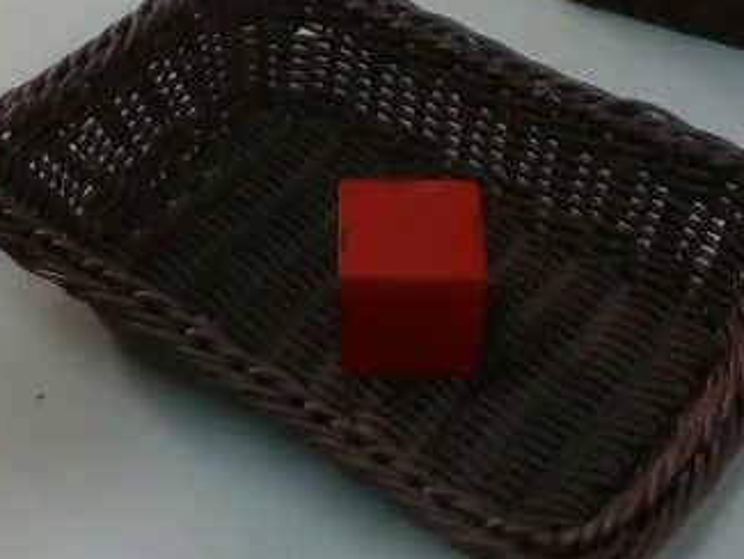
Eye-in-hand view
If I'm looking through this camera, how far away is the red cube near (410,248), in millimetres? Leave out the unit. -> 468
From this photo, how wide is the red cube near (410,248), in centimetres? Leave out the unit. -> 4.8
